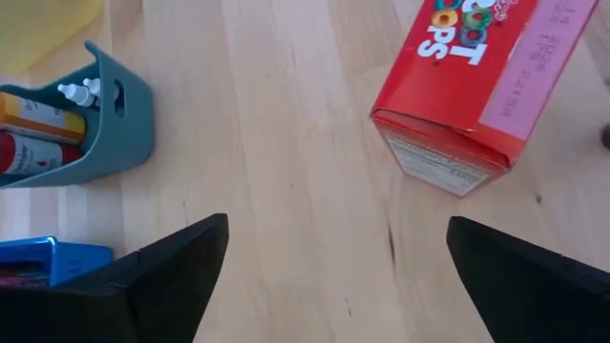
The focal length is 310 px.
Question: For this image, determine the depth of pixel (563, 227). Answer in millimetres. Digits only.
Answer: 171

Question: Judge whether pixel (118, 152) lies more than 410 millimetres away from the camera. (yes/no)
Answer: No

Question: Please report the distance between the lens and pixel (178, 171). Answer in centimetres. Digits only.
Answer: 27.4

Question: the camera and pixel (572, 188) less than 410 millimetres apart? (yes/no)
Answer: Yes

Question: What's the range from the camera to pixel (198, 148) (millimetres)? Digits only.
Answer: 270

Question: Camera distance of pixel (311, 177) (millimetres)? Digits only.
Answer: 229

